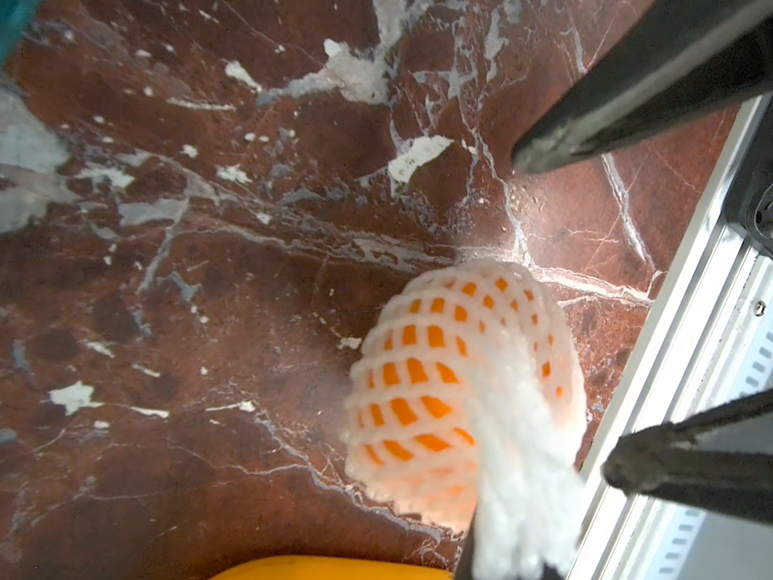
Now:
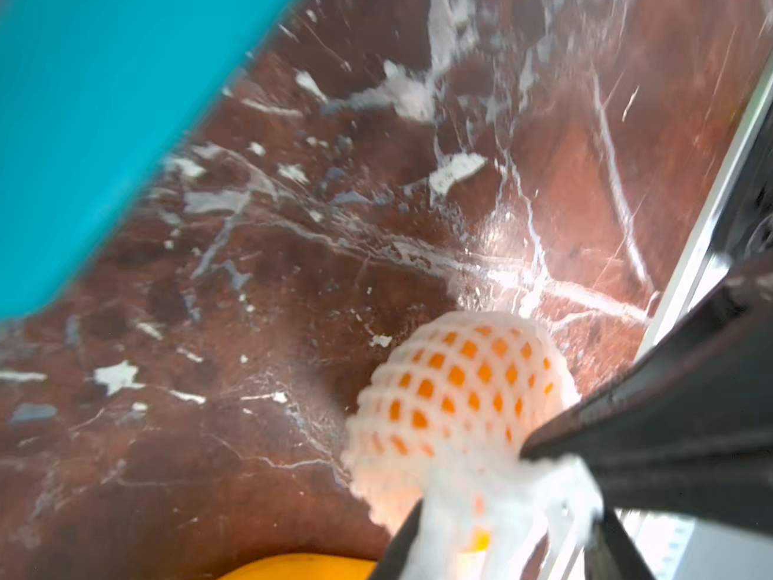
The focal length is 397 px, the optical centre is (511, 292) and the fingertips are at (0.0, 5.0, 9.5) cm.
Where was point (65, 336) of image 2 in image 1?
[12, 361]
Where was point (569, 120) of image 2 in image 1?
[547, 87]
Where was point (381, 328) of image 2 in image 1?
[349, 330]
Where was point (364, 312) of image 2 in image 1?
[329, 314]
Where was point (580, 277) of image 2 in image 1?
[569, 262]
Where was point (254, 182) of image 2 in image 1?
[191, 187]
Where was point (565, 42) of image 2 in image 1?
out of view
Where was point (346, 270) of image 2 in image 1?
[304, 273]
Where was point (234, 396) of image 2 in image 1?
[199, 408]
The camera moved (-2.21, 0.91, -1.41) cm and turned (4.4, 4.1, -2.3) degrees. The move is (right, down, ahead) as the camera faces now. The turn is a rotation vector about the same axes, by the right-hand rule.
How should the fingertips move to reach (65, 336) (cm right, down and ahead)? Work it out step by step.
In image 1: (12, 361)
Lens distortion: small
Corrected for the turn = (12, 361) rotated by (-4.4, -4.1, 2.3) degrees = (-81, 378)
Disparity in x = -81 − 65 = -146 px
Pixels from centre = -81 − 511 = -592 px
Depth = (focal length × move right − pixels from centre × move ahead) ÷ disparity = (397 × (-2.21) − (-592) × (-1.41)) ÷ (-146) = (-877.37 − 834.72) ÷ (-146) = -1712.09 ÷ (-146) = 11.7 cm
Right of the camera = (x − centre x) × depth ÷ focal length = (65 − 511) × 11.7 ÷ 397 = -13.1 cm
Down from the camera = (y − centre y) × depth ÷ focal length = (336 − 292) × 11.7 ÷ 397 = 1.3 cm
From the fingertips = (right, down, depth) − fingertips = (-13.1, 1.3, 11.7) − (0.0, 5.0, 9.5) = (-13.1, -3.7, 2.2) cm
Would closing now pinch that exact spot? no
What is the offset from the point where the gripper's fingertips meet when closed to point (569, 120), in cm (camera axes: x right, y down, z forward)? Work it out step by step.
In image 1: (547, 87)
Lens distortion: small
Corrected for the turn = (547, 87) rotated by (-4.4, -4.1, 2.3) degrees = (525, 126)
Disparity in x = 525 − 569 = -44 px
Pixels from centre = 525 − 511 = 14 px
Depth = (focal length × move right − pixels from centre × move ahead) ÷ disparity = (397 × (-2.21) − 14 × (-1.41)) ÷ (-44) = (-877.37 − (-19.74)) ÷ (-44) = -857.63 ÷ (-44) = 19.5 cm
Right of the camera ≈ 2.9 cm
Down from the camera ≈ -7.9 cm
From the fingertips = (right, down, depth) − fingertips = (2.9, -7.9, 19.5) − (0.0, 5.0, 9.5) = (2.9, -12.9, 10.0) cm
Would closing now pinch that exact spot? no
